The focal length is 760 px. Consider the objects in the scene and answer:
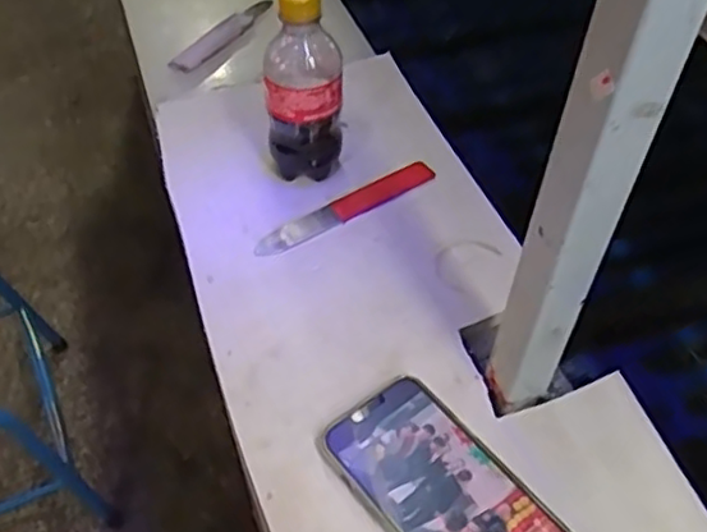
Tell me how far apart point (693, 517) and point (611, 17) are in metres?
0.306

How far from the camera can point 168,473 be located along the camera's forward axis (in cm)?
119.0

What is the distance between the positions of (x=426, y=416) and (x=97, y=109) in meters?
1.495

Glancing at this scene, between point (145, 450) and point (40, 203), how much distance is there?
653mm

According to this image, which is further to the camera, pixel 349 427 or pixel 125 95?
pixel 125 95

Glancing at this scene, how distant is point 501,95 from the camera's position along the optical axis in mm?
874

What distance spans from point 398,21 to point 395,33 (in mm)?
27

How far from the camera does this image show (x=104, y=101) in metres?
1.743

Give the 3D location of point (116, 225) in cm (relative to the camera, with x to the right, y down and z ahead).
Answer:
(-50.8, -8.6, 160.3)

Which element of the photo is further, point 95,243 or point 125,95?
point 125,95

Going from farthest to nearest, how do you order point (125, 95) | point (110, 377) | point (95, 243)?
point (125, 95)
point (95, 243)
point (110, 377)

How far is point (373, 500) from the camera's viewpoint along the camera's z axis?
452 mm

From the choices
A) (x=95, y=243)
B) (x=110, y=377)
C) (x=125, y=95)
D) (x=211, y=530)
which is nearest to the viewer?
(x=211, y=530)

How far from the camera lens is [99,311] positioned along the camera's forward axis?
1.418 meters

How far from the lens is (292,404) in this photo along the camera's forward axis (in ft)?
1.629

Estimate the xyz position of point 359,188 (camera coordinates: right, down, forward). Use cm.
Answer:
(0.4, -6.4, 63.1)

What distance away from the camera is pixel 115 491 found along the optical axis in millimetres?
1166

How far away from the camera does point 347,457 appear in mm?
466

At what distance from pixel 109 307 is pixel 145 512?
432 mm

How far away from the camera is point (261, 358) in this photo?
0.520 m

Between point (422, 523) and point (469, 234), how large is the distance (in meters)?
0.237

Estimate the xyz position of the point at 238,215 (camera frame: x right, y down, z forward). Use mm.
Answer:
(-93, -40, 607)

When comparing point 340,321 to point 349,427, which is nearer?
point 349,427
